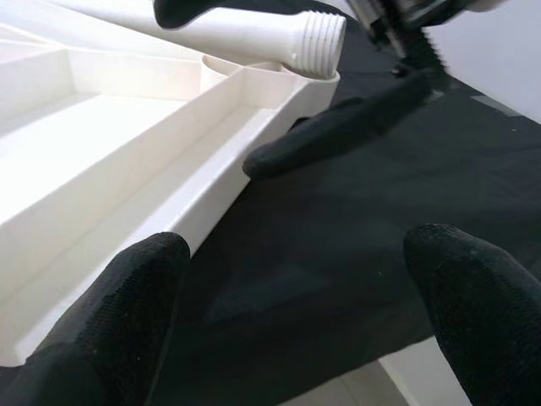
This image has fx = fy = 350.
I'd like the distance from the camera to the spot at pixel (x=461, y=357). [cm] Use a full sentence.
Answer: Measured from the camera, the spot at pixel (x=461, y=357) is 7.3 centimeters away.
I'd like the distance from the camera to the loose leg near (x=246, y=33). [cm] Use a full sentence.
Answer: Measured from the camera, the loose leg near (x=246, y=33) is 29.9 centimeters away.
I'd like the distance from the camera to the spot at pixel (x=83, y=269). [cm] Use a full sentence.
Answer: Measured from the camera, the spot at pixel (x=83, y=269) is 14.8 centimeters away.
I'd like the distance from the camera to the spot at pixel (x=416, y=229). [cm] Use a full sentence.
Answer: Measured from the camera, the spot at pixel (x=416, y=229) is 9.8 centimeters away.
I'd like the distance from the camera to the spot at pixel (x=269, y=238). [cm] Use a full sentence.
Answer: Measured from the camera, the spot at pixel (x=269, y=238) is 20.7 centimeters away.
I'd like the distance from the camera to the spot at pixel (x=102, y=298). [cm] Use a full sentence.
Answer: Measured from the camera, the spot at pixel (x=102, y=298) is 6.6 centimeters away.
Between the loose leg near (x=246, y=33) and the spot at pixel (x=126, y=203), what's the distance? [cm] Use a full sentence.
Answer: The actual distance between the loose leg near (x=246, y=33) and the spot at pixel (x=126, y=203) is close to 19.2 centimeters.
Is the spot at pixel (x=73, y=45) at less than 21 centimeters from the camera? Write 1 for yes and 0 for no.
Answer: 0
